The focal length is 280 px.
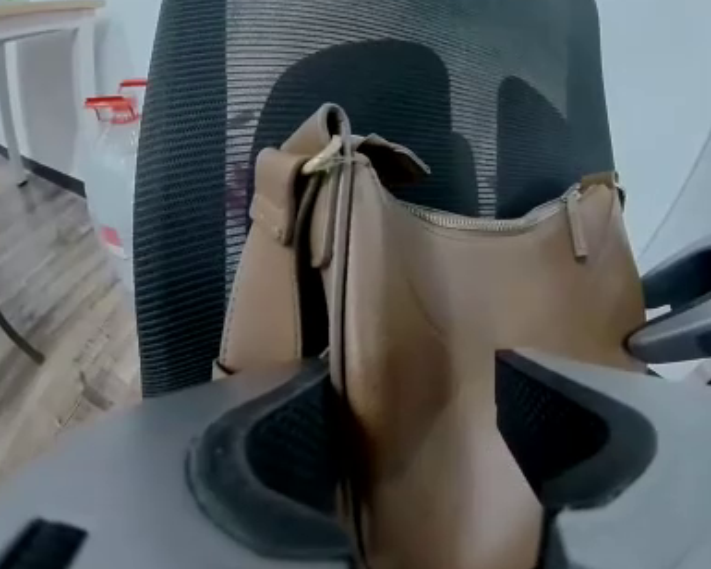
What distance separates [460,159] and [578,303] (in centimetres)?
12.4

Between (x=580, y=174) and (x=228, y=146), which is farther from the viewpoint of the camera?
(x=580, y=174)

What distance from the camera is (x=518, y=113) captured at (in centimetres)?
18.0

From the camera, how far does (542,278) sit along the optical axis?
12.1cm

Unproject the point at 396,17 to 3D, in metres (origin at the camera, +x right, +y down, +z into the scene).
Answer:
(0.019, -0.186, 0.139)

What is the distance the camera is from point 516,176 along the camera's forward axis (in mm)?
189

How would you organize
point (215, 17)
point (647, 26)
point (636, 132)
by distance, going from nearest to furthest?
point (215, 17), point (647, 26), point (636, 132)

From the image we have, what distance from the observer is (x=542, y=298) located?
0.122 meters

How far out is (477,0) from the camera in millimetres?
153

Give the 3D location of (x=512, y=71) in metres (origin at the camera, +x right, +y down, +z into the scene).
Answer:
(0.133, -0.186, 0.171)

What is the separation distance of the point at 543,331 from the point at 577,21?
417 millimetres

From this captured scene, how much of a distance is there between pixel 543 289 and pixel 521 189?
0.382 ft

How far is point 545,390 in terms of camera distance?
0.062 metres

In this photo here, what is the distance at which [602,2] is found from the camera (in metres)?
0.219

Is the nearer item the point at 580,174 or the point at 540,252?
the point at 540,252

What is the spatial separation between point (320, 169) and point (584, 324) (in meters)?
0.157

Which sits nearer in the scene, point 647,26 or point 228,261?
point 228,261

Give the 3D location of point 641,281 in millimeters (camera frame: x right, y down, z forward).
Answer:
(181, 9, 123)

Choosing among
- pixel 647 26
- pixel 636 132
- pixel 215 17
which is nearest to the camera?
pixel 215 17

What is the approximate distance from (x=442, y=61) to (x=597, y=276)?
7.22 inches

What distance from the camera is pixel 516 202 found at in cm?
19.3

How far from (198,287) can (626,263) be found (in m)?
0.240

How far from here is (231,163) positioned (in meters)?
0.132
